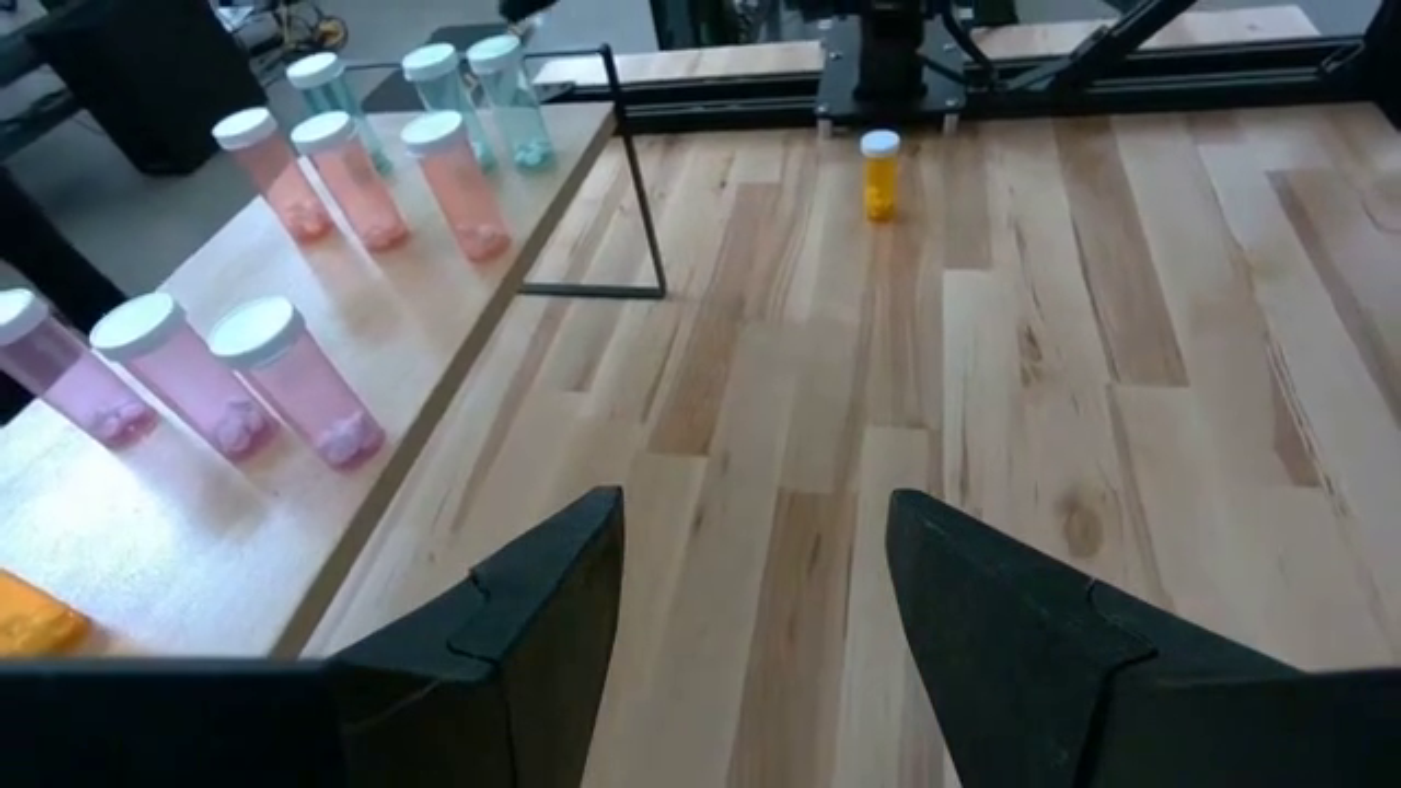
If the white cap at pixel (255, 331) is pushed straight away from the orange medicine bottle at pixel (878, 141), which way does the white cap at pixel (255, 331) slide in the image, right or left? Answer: left
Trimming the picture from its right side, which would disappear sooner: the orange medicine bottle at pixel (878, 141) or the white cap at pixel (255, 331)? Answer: the orange medicine bottle
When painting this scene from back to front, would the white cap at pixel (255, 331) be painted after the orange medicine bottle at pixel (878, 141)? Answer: yes
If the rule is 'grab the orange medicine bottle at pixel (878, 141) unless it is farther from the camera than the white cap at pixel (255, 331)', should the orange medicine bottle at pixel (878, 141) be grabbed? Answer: no
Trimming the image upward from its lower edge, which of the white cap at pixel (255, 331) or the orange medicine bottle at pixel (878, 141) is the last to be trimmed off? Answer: the orange medicine bottle
